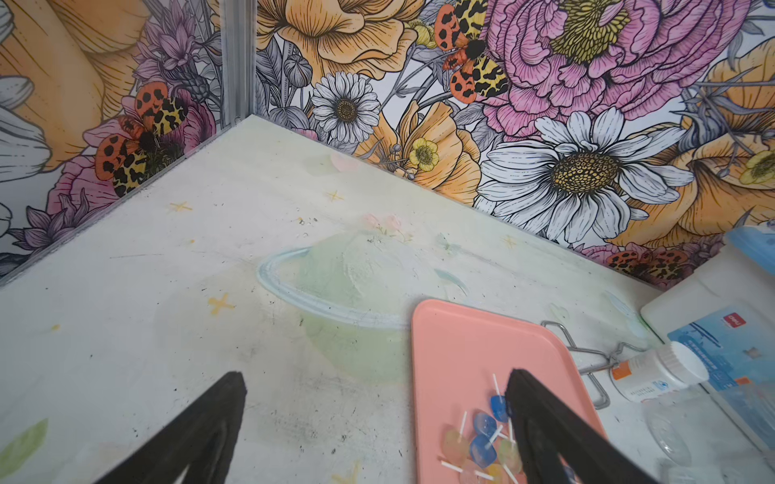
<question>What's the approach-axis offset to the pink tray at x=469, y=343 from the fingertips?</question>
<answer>about 17.2 cm</answer>
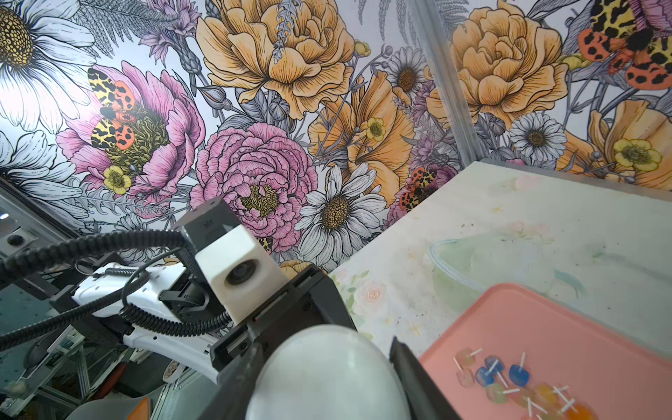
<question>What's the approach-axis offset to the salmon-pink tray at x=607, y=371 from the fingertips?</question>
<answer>about 11.6 cm</answer>
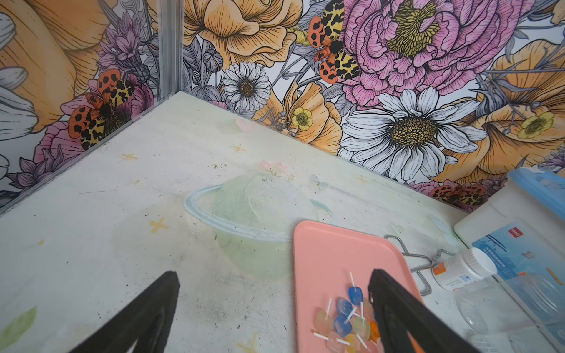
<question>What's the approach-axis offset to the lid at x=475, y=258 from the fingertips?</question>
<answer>about 16.8 cm</answer>
